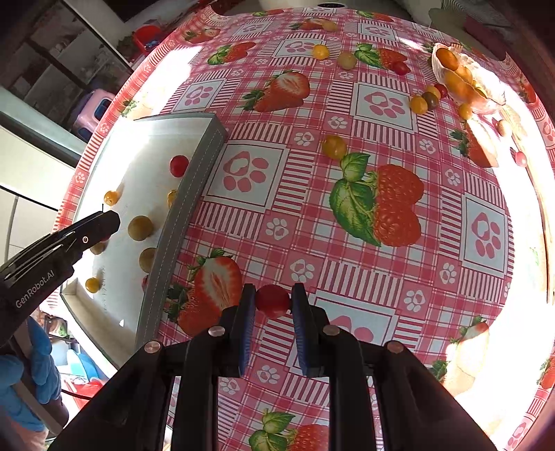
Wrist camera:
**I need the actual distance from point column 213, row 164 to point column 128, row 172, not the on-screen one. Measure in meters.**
Estimated: 0.144 meters.

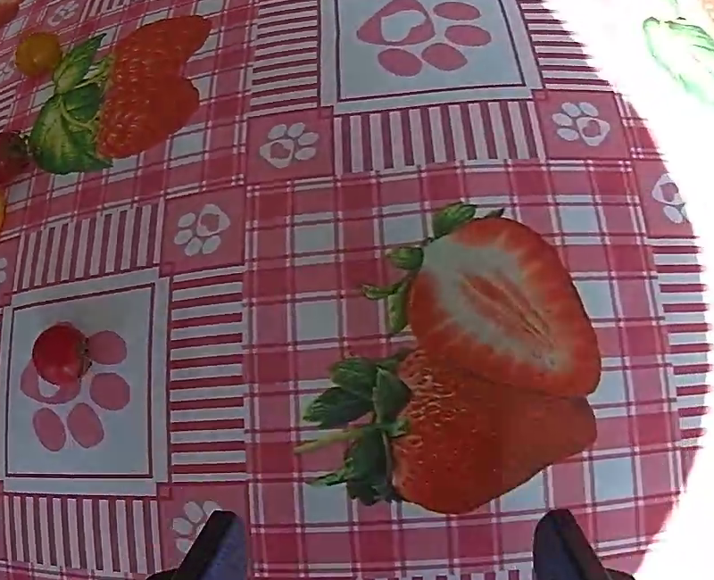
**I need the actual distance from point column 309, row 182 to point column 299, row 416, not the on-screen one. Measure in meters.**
Estimated: 0.074 meters.

